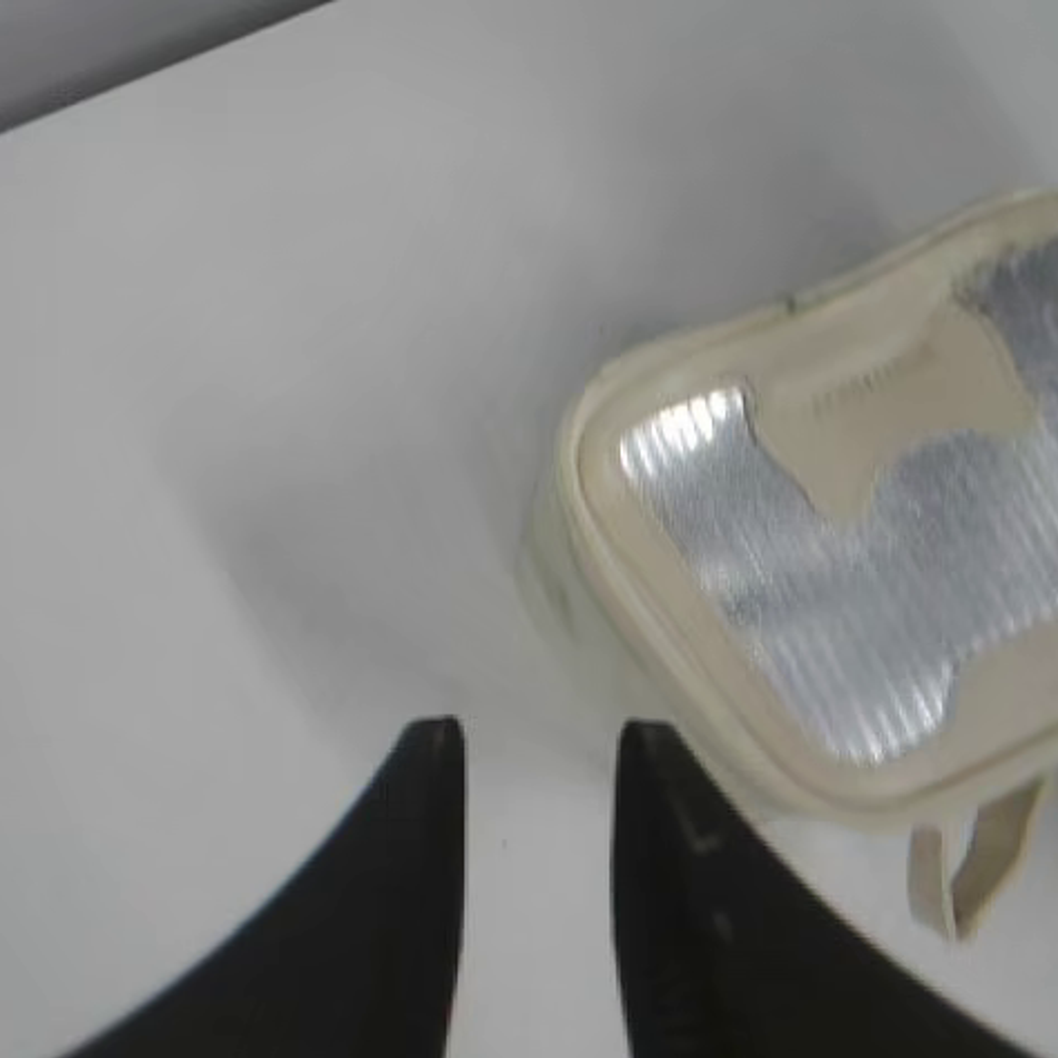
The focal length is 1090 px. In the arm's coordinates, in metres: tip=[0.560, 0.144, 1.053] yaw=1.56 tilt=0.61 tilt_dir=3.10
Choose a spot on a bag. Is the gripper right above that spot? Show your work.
Bag: pixel (893, 489)
Going straight down, the gripper lands at: (503, 778)
Error right in the picture ~ 0.099 m
Error up in the picture ~ 0.074 m
Picture right, in the arm's axes = (cos(yaw), sin(yaw)) = (cos(1.56), sin(1.56)) = (0.011, 1.000)
Picture up, in the arm's axes = (-sin(yaw), cos(yaw)) = (-1.000, 0.011)
Move = error right * picture right + error up * picture up = 0.099 * (0.011, 1.000) + 0.074 * (-1.000, 0.011) = (-0.073, 0.100) m
New position = tip + move = (0.560, 0.144) + (-0.073, 0.100) = (0.487, 0.244) m
Length of the move = sqrt((-0.073)**2 + 0.100**2) = 0.124 m
Lined up (within 0.02 m)? 0.124 >= 0.02, so no
